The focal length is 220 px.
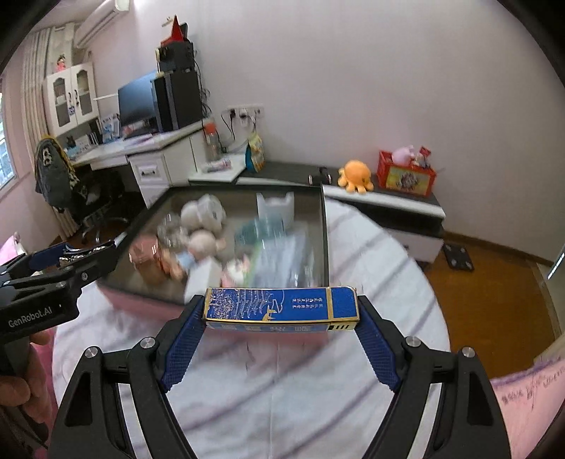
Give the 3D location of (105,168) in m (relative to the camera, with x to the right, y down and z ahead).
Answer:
(-1.454, -0.617, 1.325)

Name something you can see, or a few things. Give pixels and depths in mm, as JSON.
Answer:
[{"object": "bed", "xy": [283, 381], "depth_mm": 175}, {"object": "blue box", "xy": [283, 309], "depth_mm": 102}]

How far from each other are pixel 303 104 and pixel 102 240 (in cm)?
193.1

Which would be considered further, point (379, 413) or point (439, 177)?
point (439, 177)

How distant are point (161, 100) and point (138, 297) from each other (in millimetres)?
1246

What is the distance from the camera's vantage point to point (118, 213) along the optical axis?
1.665 meters

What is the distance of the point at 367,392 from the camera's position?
0.157 m

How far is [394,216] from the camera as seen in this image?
1.018 metres

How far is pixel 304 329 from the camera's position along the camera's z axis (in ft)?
0.330

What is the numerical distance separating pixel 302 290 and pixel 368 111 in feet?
4.289

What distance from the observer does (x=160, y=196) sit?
0.343 metres

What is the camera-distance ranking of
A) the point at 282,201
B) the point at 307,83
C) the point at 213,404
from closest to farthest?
the point at 213,404 < the point at 282,201 < the point at 307,83

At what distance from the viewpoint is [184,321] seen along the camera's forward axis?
3.26 inches

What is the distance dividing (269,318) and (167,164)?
3.820 ft

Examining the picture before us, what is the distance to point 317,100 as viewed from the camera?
106.6cm

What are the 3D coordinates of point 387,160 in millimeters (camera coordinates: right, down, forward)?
(607, -455, 1048)

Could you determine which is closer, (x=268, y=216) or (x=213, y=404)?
(x=213, y=404)

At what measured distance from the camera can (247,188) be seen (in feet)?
1.170
